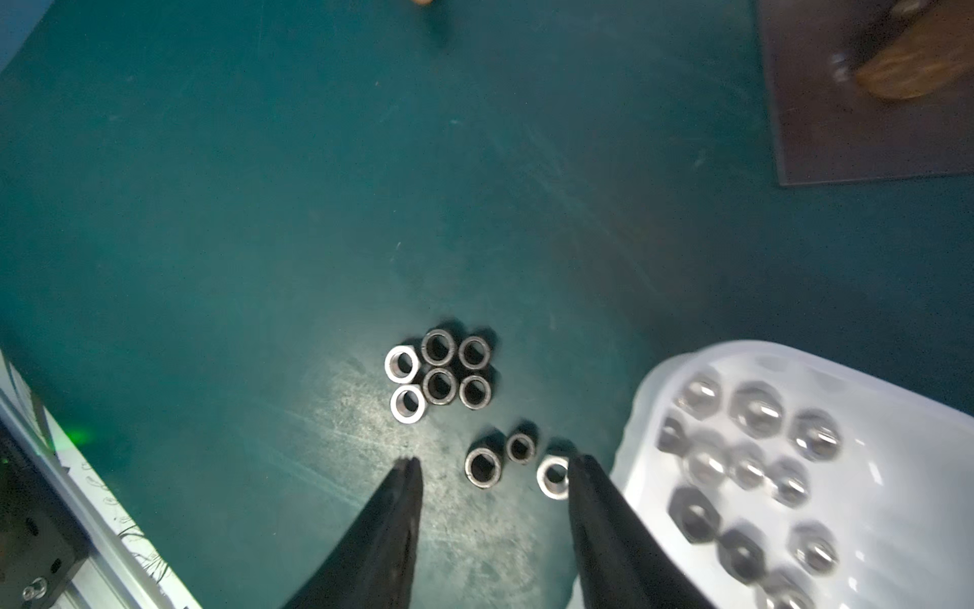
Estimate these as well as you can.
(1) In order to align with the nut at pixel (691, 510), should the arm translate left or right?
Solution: right
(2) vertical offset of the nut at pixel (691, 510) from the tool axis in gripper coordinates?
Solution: down by 11.5 cm
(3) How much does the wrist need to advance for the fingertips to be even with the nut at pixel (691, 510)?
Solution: 7.1 cm
